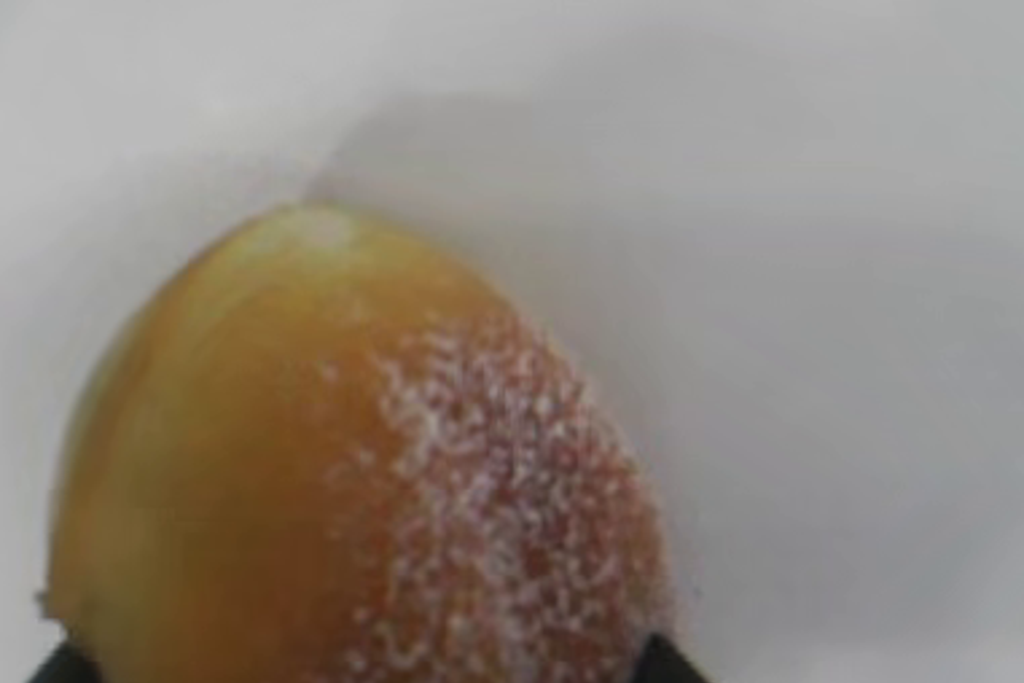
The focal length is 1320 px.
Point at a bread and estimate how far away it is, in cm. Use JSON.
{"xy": [356, 560], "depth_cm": 9.1}
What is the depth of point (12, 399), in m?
0.15
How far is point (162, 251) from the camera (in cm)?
13.5
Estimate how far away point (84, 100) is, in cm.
13.1
